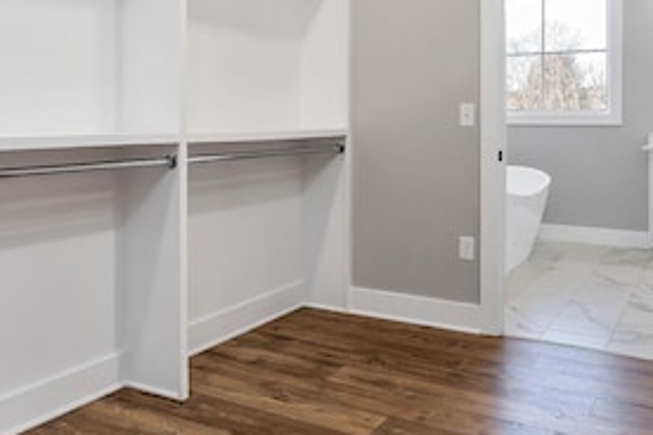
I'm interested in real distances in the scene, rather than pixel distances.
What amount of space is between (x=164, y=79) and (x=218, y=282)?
118 cm

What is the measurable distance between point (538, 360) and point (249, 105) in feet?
5.80

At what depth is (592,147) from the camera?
5965 millimetres

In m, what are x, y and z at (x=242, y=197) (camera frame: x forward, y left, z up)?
(3.43, 0.42, 0.11)

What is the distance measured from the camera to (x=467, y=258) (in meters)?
3.53

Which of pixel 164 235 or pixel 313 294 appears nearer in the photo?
pixel 164 235

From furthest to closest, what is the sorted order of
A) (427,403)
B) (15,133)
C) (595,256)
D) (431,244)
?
1. (595,256)
2. (431,244)
3. (427,403)
4. (15,133)

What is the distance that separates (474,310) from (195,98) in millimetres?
1712

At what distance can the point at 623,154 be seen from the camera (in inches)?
230

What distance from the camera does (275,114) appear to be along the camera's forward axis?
359 centimetres

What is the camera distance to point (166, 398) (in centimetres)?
269

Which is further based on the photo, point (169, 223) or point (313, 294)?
point (313, 294)

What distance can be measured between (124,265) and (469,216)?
1.69 metres

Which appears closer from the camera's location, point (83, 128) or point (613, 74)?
point (83, 128)

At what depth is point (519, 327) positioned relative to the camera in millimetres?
3626

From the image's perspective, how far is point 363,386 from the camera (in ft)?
9.29

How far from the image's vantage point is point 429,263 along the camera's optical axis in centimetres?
362

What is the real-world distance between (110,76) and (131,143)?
1.36 feet

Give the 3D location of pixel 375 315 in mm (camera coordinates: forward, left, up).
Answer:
(3781, -253, -500)

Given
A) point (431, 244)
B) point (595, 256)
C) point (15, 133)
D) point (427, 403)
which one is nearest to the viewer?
point (15, 133)

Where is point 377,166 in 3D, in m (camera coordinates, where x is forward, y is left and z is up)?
(3.70, -0.27, 0.28)

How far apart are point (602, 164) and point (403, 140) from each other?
9.96 ft

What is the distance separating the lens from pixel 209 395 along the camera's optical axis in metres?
2.72
